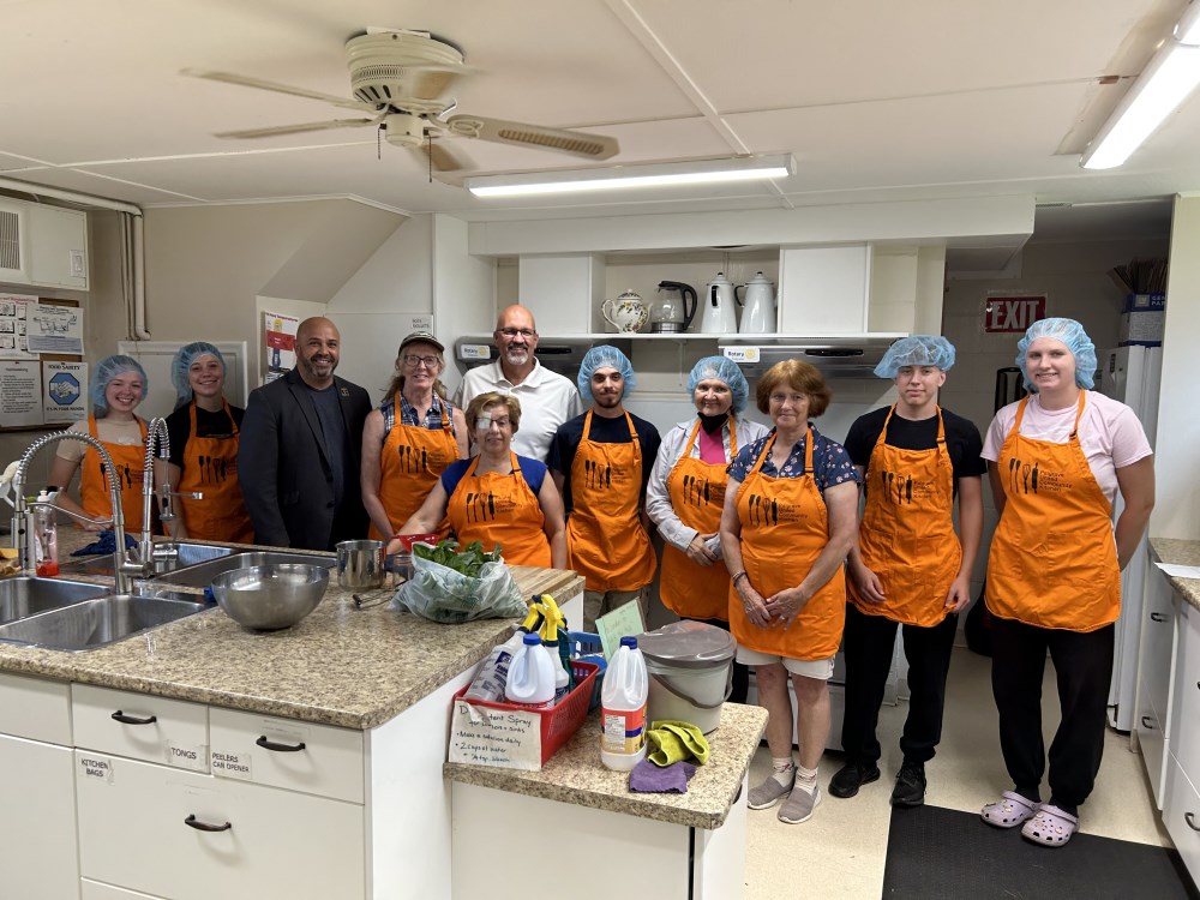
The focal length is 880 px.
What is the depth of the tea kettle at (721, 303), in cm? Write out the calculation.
Opposite edges: (719, 272), (718, 334)
Real span ≈ 27.3 cm
Span in pixels = sqrt((719 - 718)^2 + (334 - 272)^2) = 62 px
Distance = focal length * real span / span in pixels = 880 * 27.3 / 62 = 387.5 cm
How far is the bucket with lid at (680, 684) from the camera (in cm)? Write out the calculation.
Opposite edges: (703, 623), (704, 734)
Real span ≈ 22.3 cm
Span in pixels = sqrt((704 - 703)^2 + (734 - 623)^2) = 111 px
Distance = focal length * real span / span in pixels = 880 * 22.3 / 111 = 176.8 cm
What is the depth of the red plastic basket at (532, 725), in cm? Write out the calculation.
Opposite edges: (448, 743), (590, 708)
Real span ≈ 29.7 cm
Span in pixels = sqrt((590 - 448)^2 + (743 - 708)^2) = 146 px
Distance = focal length * real span / span in pixels = 880 * 29.7 / 146 = 179.0 cm
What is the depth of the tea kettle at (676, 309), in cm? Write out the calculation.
Opposite edges: (673, 280), (673, 333)
Real span ≈ 24.1 cm
Span in pixels = 333 - 280 = 53 px
Distance = focal length * real span / span in pixels = 880 * 24.1 / 53 = 400.2 cm
